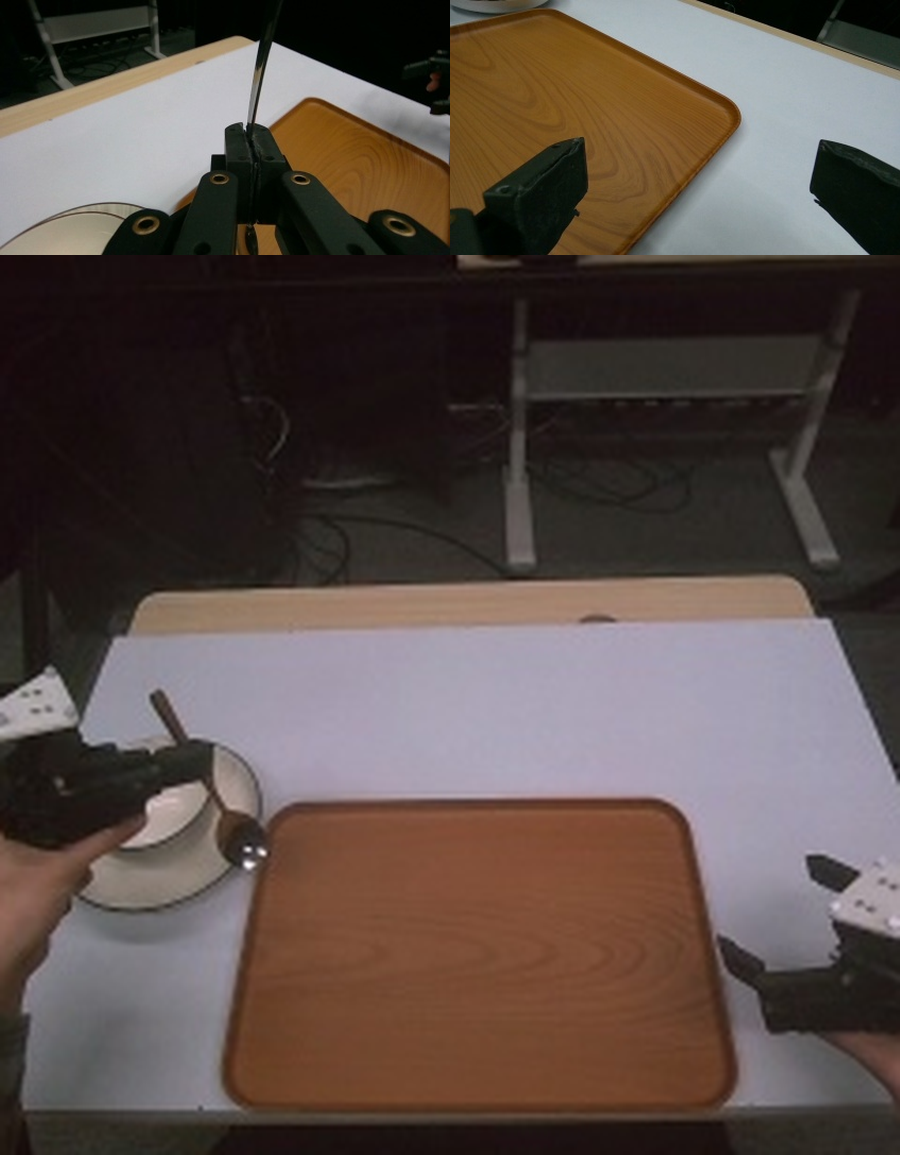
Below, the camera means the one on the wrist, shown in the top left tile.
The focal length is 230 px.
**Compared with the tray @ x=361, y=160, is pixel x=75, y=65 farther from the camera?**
Yes

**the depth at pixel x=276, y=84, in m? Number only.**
0.517

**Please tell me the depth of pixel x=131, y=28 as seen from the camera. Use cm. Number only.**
169.6

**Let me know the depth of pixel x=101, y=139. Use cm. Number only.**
32.9

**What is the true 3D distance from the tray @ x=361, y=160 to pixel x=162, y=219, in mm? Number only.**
388

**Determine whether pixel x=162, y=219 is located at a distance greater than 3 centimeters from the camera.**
Yes

